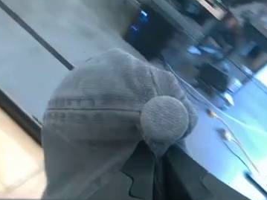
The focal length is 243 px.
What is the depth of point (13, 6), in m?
2.18
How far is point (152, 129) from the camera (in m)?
0.09
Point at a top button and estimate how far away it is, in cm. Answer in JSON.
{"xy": [164, 119], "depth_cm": 9.4}
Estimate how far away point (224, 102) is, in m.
3.01
